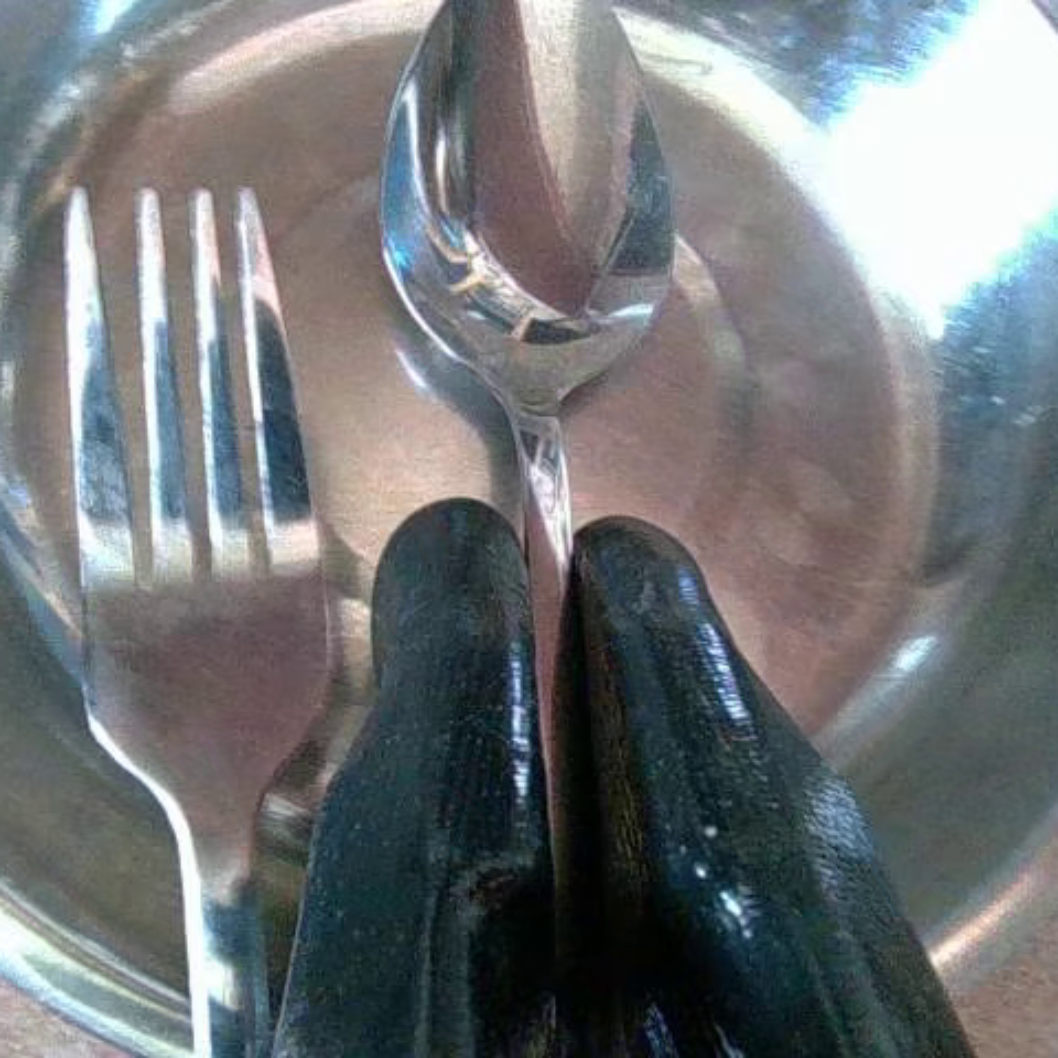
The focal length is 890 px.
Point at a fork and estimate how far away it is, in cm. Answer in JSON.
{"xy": [203, 607], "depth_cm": 9.7}
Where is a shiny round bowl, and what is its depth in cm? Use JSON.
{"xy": [904, 402], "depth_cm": 14.3}
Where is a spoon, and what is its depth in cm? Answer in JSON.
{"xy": [525, 188], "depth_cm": 11.1}
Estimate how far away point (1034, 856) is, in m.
0.103
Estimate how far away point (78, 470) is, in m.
0.104
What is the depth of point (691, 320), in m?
0.141
